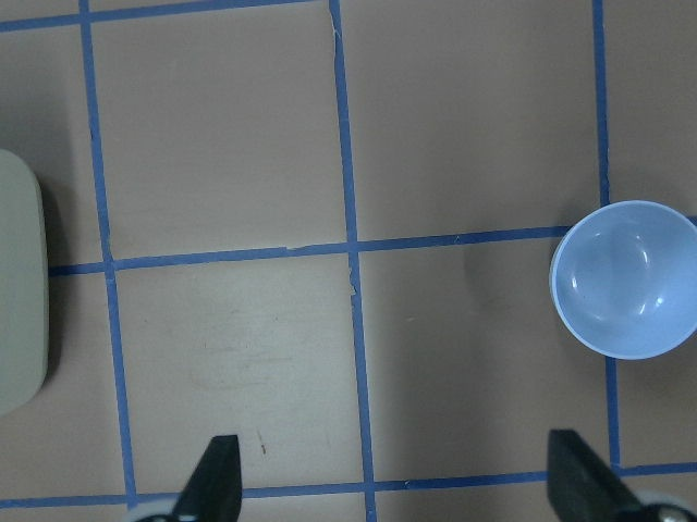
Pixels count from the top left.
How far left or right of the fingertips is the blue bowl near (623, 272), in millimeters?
Right 239 millimeters
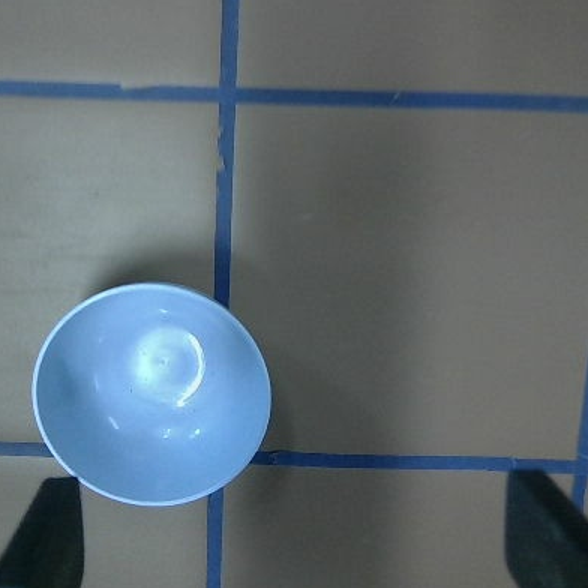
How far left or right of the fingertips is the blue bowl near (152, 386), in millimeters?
Left 68 millimeters
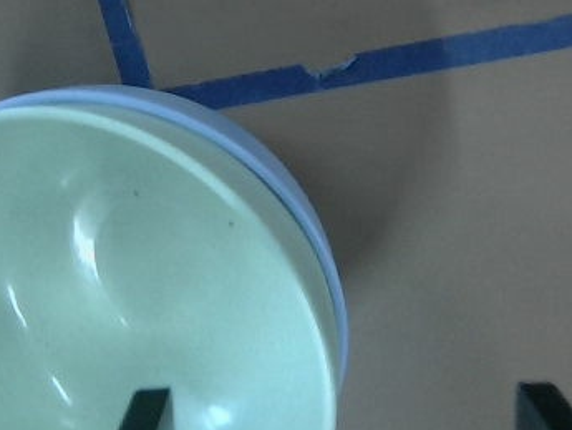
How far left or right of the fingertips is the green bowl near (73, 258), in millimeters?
Left 85 millimeters
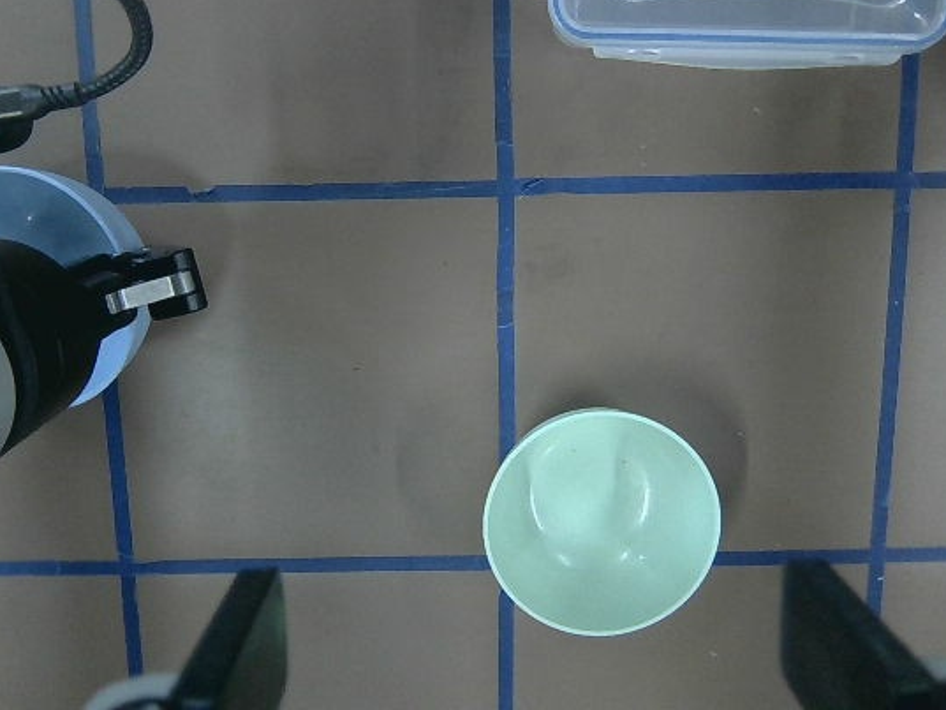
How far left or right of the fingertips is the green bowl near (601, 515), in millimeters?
Right 72 millimeters
